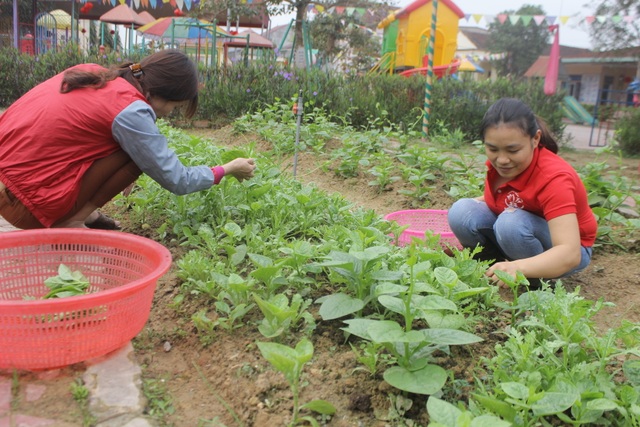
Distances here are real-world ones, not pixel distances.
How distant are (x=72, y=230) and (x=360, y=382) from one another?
1177 millimetres

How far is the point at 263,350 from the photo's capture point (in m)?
1.30

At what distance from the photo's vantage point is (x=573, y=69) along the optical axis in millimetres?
30281

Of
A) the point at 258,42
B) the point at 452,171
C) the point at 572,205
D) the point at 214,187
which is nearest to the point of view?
the point at 572,205

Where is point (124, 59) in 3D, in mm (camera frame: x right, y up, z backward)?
(-3066, 2415, -9195)

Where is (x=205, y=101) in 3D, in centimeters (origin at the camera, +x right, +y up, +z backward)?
(-160, 157, -820)

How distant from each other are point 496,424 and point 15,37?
14630mm

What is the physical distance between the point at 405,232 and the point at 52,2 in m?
19.4

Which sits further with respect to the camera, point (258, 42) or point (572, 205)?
point (258, 42)

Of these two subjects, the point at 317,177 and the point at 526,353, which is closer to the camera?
the point at 526,353

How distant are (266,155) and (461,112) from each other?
5804mm

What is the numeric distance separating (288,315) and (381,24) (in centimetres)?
1496

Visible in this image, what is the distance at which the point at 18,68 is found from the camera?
9.40 m

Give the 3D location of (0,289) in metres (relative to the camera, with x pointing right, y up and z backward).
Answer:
(-1.09, -0.26, -2.00)

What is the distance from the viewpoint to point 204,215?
2.70 metres

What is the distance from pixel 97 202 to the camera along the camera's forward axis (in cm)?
257

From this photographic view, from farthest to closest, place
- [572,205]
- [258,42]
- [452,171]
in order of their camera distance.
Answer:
[258,42], [452,171], [572,205]

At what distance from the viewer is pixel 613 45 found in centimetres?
1020

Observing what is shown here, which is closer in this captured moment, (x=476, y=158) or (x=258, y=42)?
(x=476, y=158)

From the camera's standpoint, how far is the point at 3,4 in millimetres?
18094

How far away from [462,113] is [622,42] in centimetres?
357

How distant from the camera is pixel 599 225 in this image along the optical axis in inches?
130

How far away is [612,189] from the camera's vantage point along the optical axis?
3.52 meters
